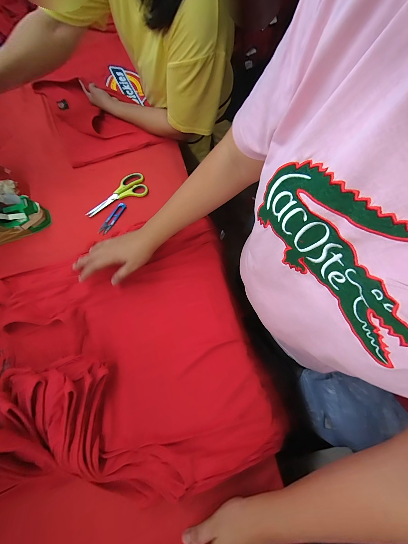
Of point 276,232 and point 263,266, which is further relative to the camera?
point 263,266

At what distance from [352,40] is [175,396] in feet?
1.749

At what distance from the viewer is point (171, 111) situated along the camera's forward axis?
55.6 cm

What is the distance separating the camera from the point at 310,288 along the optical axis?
236 millimetres

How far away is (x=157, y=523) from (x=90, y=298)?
1.500 feet

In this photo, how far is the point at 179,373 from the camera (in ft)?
1.493

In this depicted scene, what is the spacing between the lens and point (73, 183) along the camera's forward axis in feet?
2.053

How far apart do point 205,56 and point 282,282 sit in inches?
19.16

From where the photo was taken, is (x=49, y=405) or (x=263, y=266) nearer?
(x=263, y=266)

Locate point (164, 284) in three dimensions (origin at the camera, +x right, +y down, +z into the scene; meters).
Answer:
(-0.095, 0.031, 0.514)

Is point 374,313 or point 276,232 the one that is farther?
point 276,232

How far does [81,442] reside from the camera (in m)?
0.365

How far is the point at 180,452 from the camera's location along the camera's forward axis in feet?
1.311

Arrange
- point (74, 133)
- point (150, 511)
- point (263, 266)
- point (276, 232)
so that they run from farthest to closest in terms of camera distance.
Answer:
point (74, 133)
point (150, 511)
point (263, 266)
point (276, 232)

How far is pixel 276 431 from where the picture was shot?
0.430 metres

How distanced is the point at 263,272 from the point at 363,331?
0.465 feet

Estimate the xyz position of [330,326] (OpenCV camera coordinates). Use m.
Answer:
(0.131, 0.057, 0.221)

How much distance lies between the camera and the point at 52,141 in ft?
2.201

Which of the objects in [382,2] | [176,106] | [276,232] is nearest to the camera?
[382,2]

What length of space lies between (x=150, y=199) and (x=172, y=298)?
0.294 meters

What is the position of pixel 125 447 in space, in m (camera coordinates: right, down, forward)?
(-0.145, 0.322, 0.392)

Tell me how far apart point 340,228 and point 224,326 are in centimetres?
34.2

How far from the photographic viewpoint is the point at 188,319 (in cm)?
49.3
